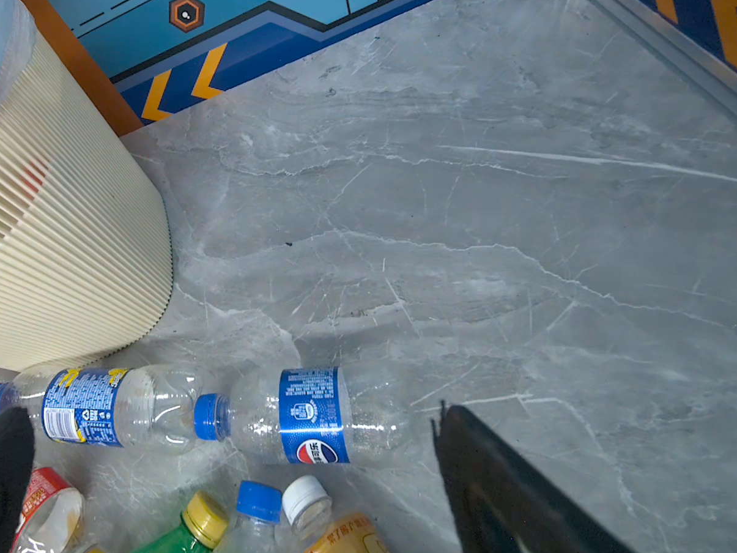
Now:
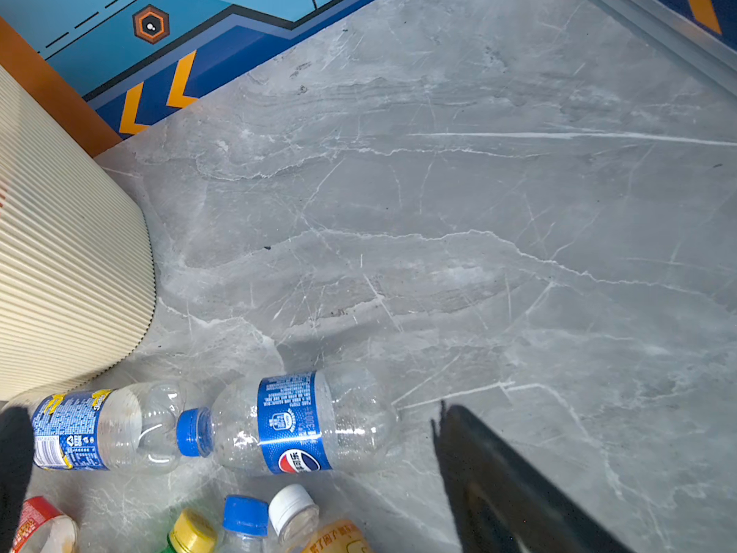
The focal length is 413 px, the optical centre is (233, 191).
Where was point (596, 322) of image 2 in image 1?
[616, 344]
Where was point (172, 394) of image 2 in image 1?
[190, 378]
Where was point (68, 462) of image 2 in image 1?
[81, 436]
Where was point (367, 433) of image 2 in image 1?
[386, 430]
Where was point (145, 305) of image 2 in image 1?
[162, 289]
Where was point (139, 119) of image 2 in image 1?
[163, 106]
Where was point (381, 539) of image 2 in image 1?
[391, 535]
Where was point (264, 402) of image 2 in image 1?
[286, 391]
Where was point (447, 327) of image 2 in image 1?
[467, 336]
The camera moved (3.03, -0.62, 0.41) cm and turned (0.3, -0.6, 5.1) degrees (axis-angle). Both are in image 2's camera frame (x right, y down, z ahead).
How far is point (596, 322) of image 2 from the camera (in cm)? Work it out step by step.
Match in image 1: (616, 344)
Lens distortion: small, but non-square pixels can throw off triangulation
Depth by eye ≈ 26.8 cm
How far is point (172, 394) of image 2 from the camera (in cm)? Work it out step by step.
Match in image 1: (190, 378)
Lens distortion: small, but non-square pixels can throw off triangulation
Depth by eye ≈ 33.3 cm
